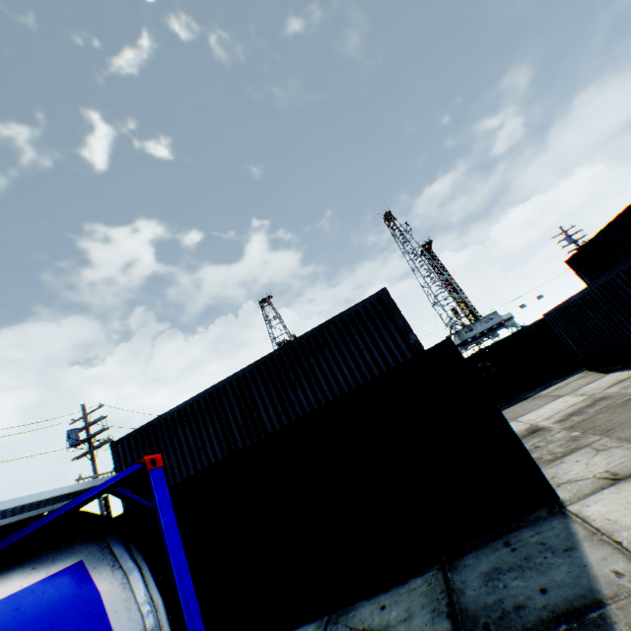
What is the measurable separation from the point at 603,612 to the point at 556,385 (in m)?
14.2

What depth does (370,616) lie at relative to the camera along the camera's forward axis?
4.51 m

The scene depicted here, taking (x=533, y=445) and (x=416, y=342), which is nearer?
(x=533, y=445)

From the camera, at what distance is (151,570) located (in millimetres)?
2875

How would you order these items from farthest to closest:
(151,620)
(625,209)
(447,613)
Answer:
(625,209) → (447,613) → (151,620)

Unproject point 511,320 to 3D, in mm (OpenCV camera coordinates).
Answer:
(30124, 835, 48562)

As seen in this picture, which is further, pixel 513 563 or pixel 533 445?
pixel 533 445

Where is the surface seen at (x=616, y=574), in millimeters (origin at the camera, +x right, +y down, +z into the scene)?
(2996, 2575, 3139)

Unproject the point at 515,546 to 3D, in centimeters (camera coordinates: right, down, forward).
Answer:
(278, 322, 439)

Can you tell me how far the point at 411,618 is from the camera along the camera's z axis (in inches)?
158

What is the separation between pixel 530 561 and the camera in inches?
155

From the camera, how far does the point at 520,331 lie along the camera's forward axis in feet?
59.7

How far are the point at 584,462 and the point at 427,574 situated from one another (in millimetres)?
3567

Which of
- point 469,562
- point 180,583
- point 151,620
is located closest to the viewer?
point 151,620

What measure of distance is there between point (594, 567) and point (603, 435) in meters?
4.33

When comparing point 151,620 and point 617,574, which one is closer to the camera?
point 151,620

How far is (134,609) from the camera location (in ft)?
8.30

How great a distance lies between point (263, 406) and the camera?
11.2 metres

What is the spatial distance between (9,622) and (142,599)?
3.05 feet

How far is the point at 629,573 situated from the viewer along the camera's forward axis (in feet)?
10.1

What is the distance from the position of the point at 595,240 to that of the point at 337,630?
2539 centimetres

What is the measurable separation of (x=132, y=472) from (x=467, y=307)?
58487 mm

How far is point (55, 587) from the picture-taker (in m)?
2.27
